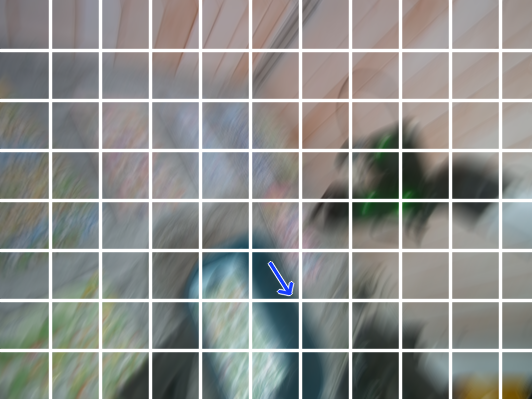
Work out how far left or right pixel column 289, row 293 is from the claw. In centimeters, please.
Right 1.4cm.
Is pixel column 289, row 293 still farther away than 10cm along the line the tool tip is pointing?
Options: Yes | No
Yes
